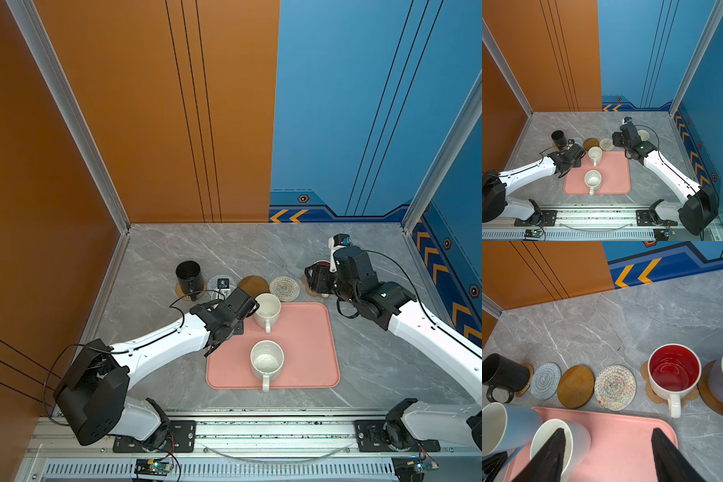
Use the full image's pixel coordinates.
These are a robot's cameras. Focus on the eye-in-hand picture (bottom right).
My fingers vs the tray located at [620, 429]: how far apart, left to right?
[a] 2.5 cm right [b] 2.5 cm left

[a]

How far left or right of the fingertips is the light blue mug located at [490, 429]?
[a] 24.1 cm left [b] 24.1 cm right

[a]

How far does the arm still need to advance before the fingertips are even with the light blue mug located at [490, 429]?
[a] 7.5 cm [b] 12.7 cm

[b]

